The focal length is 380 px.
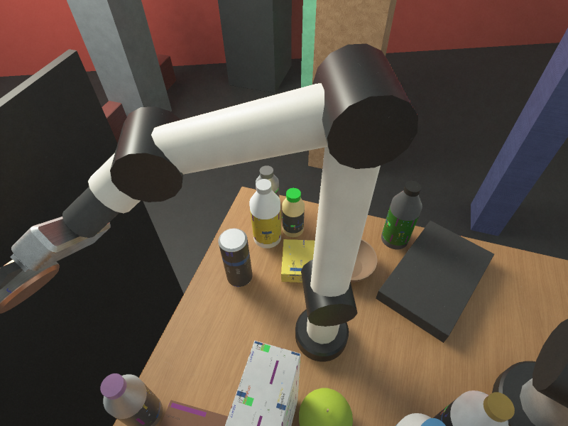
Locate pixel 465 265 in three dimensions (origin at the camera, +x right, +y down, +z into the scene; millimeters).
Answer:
(366, 105, 767)

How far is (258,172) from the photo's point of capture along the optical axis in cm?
233.2

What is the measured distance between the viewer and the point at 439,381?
2.148ft

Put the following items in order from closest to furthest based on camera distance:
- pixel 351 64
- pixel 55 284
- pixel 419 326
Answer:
pixel 351 64 < pixel 419 326 < pixel 55 284

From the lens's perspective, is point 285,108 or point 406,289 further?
point 406,289

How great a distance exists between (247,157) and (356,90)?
0.13m

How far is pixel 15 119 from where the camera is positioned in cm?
71.6

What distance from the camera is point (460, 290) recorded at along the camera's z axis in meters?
0.73

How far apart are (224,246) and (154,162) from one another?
31.4cm

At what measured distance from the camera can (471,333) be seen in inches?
27.92

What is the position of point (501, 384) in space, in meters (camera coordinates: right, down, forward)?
(0.354, 0.279, 0.619)

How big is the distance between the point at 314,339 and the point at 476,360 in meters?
0.29

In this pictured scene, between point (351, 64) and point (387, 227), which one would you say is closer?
point (351, 64)

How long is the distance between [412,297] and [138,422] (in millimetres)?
508

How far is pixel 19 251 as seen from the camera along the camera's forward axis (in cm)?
39.6

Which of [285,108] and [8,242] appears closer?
[285,108]

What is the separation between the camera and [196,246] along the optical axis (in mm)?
1981

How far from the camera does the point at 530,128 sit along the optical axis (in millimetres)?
1532

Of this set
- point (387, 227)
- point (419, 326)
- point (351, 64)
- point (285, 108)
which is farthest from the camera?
point (387, 227)

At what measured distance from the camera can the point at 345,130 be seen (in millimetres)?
296

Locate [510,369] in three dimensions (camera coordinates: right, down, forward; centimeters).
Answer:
(37.7, 26.0, 63.3)

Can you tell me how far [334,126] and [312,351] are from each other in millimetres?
476

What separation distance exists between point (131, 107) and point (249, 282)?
208.7 cm
